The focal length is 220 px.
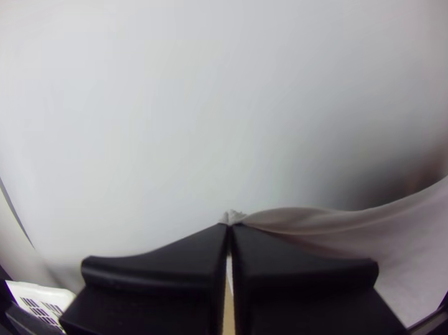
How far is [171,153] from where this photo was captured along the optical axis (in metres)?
0.37

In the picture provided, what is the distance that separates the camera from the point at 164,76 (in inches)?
12.15

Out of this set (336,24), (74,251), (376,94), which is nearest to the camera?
(336,24)

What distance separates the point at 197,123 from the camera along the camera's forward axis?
347mm

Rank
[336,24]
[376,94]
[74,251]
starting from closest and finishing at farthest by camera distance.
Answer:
[336,24]
[376,94]
[74,251]

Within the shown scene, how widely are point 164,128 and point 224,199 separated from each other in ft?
0.58

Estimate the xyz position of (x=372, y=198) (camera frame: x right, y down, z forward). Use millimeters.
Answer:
(376, 77, 446)

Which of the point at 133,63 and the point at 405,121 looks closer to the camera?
the point at 133,63

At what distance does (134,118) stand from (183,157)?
11.1cm

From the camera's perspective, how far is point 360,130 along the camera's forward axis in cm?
36.7

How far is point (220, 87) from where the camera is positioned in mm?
322

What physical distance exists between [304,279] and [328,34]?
1.267 feet

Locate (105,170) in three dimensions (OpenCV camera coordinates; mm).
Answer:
(-233, 5, 375)

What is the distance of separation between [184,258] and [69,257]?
670mm

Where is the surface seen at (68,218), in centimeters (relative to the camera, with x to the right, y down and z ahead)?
(-39.0, 12.4, 42.4)

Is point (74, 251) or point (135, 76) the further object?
point (74, 251)

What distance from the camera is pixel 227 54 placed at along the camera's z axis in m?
0.30

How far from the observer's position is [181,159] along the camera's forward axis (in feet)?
1.23

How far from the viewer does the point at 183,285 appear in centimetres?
3.7

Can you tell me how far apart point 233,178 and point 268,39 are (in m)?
0.25

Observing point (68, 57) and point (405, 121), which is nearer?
point (68, 57)

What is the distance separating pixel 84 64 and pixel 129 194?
0.875 feet

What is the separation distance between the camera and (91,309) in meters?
0.03
